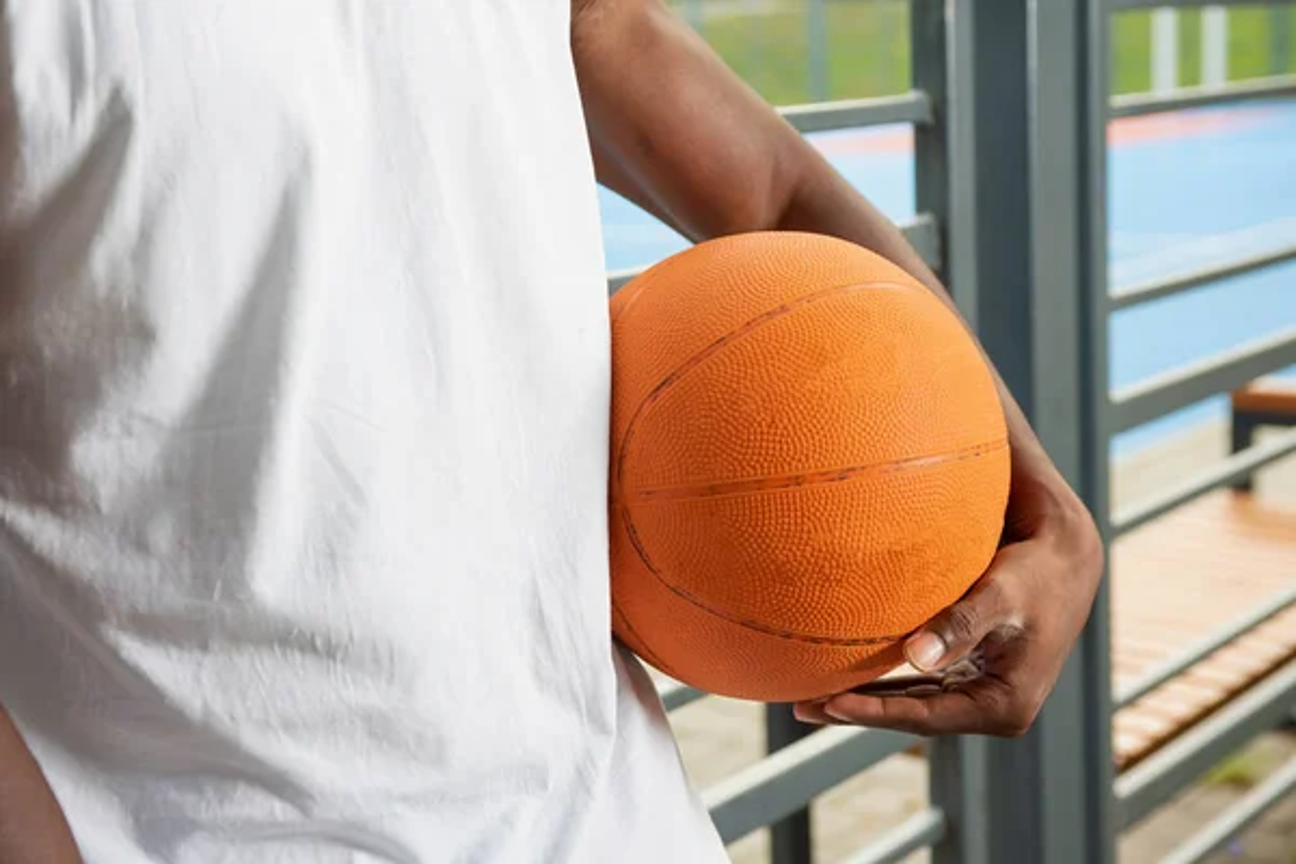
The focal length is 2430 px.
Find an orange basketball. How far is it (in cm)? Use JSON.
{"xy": [795, 463], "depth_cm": 123.4}
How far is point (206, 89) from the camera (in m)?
1.099
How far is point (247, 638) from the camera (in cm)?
113.9
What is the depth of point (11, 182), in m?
1.076
